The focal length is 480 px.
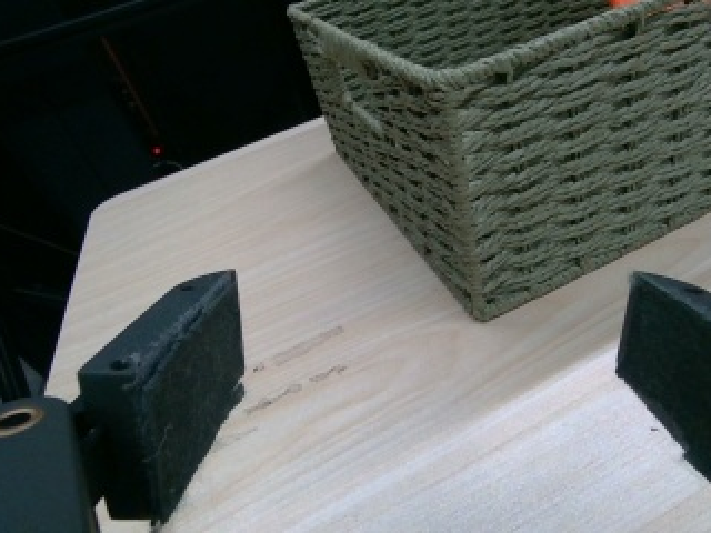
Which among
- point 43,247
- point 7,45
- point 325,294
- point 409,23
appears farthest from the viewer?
point 43,247

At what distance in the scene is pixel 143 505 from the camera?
0.071 meters

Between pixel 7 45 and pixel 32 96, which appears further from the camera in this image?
pixel 32 96

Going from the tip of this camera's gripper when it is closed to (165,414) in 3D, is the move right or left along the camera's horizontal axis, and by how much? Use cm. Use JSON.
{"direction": "left", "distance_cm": 4.5}

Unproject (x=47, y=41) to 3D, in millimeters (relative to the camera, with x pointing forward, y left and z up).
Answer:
(867, 530, 390)

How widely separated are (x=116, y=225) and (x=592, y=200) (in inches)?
15.35

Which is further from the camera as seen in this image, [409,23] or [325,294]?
[409,23]

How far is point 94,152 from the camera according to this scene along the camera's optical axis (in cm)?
110.9

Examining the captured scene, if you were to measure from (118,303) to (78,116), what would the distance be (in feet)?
2.968

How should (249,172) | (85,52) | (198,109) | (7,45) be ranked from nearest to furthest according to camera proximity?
1. (249,172)
2. (7,45)
3. (85,52)
4. (198,109)

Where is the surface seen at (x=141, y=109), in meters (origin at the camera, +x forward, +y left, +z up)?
(1.398, 0.600, 0.441)

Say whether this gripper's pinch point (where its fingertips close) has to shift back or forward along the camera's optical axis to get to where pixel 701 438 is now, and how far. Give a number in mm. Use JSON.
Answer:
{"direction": "back", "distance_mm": 36}

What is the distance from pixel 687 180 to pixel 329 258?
0.673 feet

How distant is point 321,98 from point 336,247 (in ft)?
0.501

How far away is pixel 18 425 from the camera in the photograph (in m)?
0.065

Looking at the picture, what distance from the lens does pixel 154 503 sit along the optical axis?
0.071 metres

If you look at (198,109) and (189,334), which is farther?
(198,109)

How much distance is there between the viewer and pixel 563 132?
19.7 cm

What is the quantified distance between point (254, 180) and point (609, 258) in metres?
0.300

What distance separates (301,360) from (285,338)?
0.021 metres

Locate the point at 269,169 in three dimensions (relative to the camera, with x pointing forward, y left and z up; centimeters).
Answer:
(44.1, 7.6, 8.7)

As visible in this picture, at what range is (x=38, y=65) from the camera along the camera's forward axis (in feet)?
3.262

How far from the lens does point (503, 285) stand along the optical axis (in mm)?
226

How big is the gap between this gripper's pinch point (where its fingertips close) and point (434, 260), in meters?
0.157

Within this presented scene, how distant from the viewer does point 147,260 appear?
1.238ft

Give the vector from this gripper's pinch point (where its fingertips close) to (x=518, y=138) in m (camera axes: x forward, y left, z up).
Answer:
(0.080, -0.049, 0.060)

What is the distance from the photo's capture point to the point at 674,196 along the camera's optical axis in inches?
9.21
